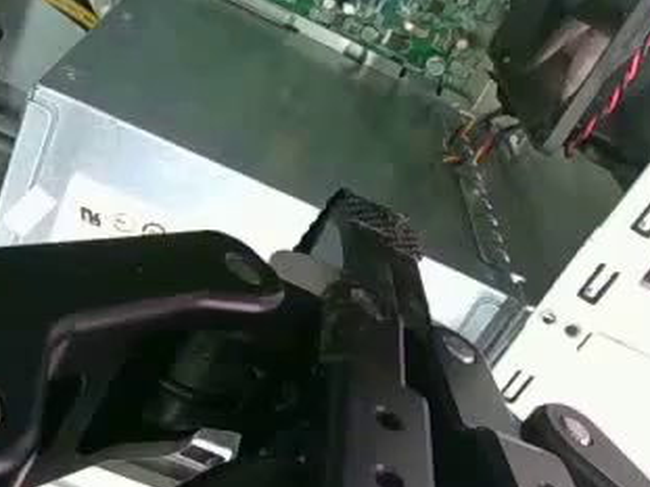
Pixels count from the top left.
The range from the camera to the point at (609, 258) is 206 millimetres.
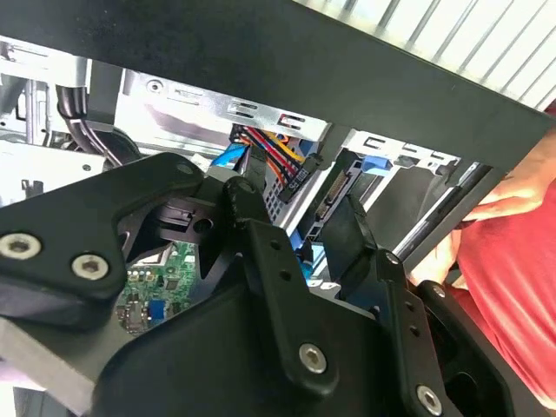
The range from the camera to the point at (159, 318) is 464 millimetres.
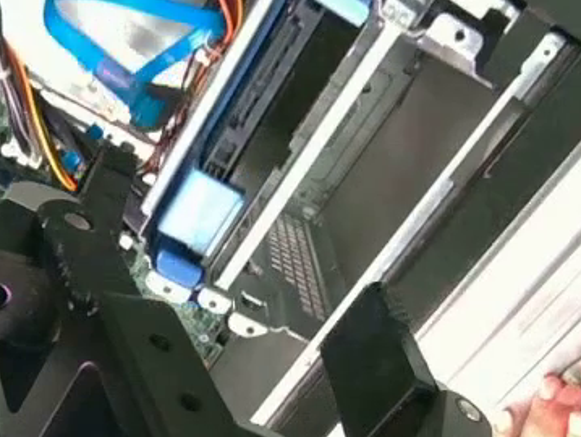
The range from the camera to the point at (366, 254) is 291 millimetres.
